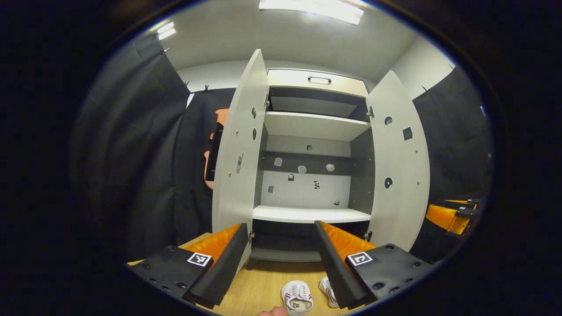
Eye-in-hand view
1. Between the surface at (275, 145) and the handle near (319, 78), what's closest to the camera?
the handle near (319, 78)
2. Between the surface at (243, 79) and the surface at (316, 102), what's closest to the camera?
the surface at (243, 79)
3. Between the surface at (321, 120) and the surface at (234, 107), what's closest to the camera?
the surface at (234, 107)
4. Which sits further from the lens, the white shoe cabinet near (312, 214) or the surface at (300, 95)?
the surface at (300, 95)
